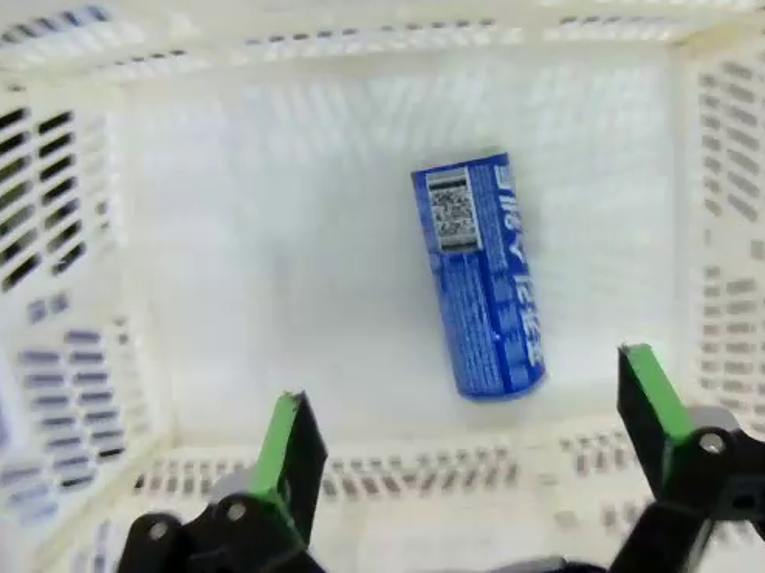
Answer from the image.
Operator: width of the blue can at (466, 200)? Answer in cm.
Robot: ~5.1 cm
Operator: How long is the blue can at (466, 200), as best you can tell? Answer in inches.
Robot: ~5.4 in
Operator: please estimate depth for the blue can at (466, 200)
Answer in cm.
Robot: ~29.7 cm
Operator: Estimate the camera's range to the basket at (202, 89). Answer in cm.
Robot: ~29.7 cm
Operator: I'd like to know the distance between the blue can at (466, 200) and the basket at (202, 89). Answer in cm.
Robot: ~16.8 cm
